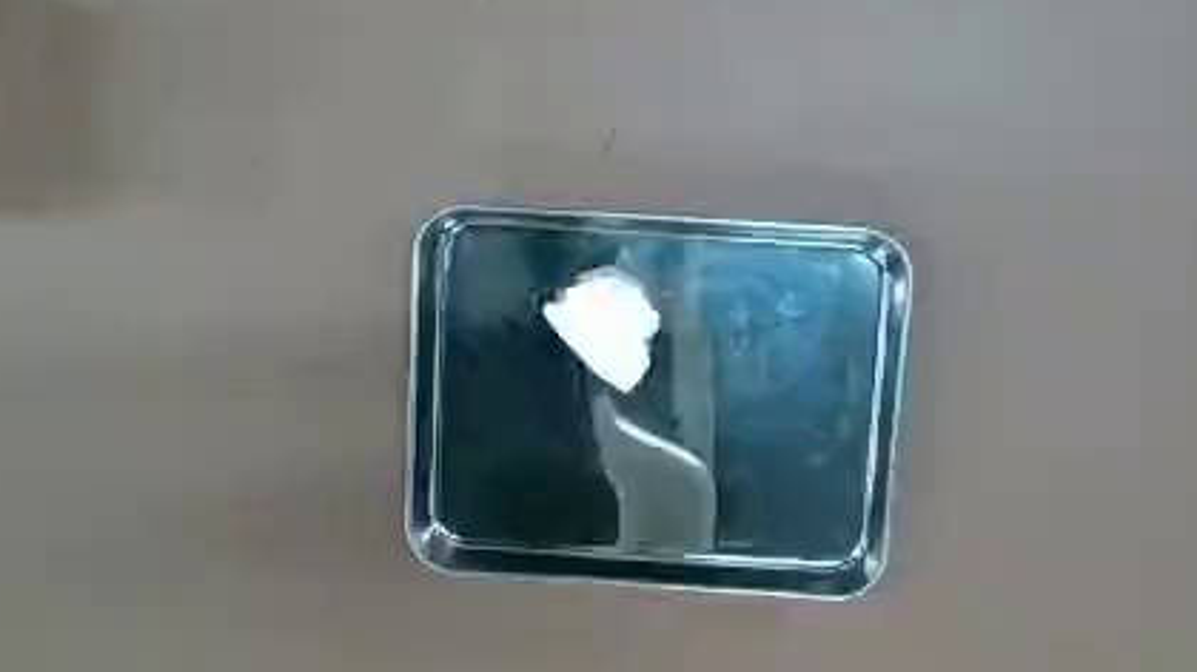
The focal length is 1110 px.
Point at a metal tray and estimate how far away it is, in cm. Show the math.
Position in the image: (736, 474)
Edges: (411, 384), (897, 416)
Apparent size = √((897 − 411)² + (416 − 384)²) = 487 px
Physical size ≈ 26.6 cm
Depth = focal length × physical size / apparent size = 1110 × 26.6 / 487 = 60.6 cm
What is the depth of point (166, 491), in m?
0.628
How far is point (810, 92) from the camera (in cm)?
58.8
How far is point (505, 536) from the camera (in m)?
0.616
